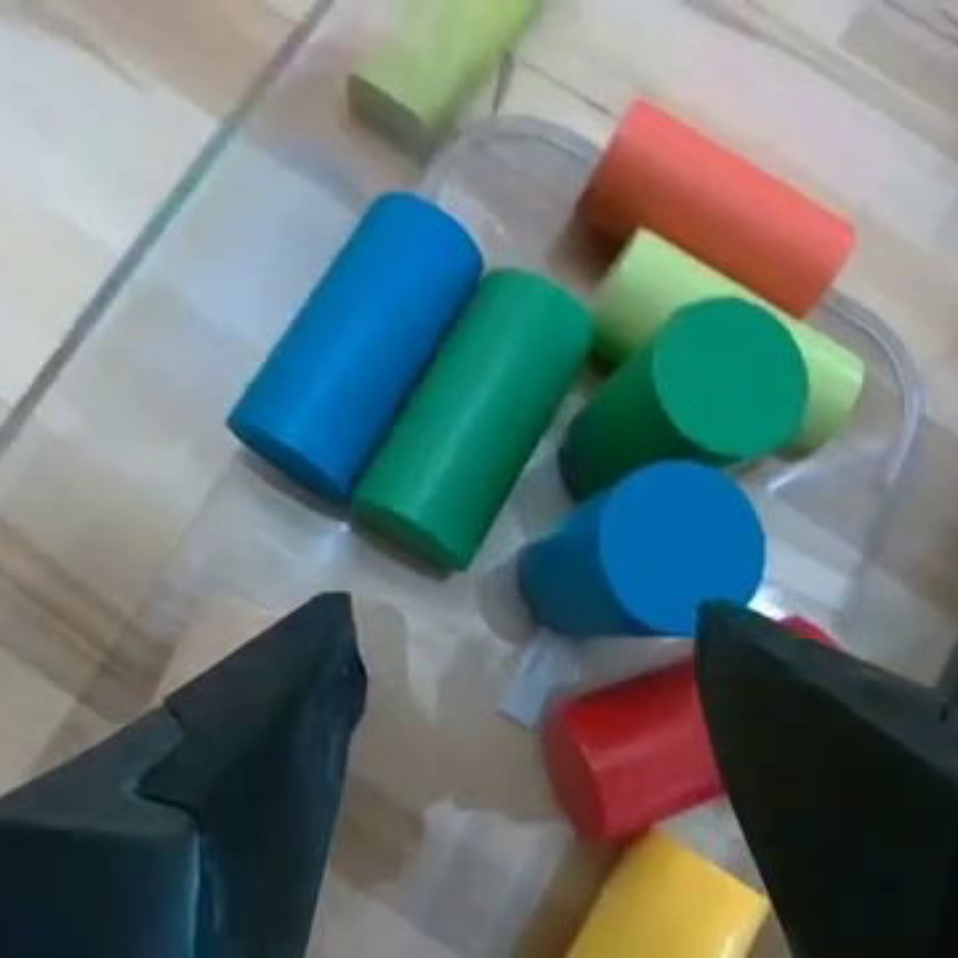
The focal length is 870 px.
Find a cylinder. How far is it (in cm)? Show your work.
Pixel: (349, 355)
Opposite edges: (305, 306), (415, 376)
Size in pixels = sqrt((415 - 305)^2 + (376 - 306)^2) = 130 px
Physical size: about 2.8 cm
Depth = focal length * physical size / size in pixels = 870 * 2.8 / 130 = 18.7 cm
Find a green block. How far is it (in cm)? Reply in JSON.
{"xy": [658, 278], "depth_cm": 19.0}
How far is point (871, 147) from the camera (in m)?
0.24
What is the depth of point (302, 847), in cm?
8.3
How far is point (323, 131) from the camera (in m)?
0.22
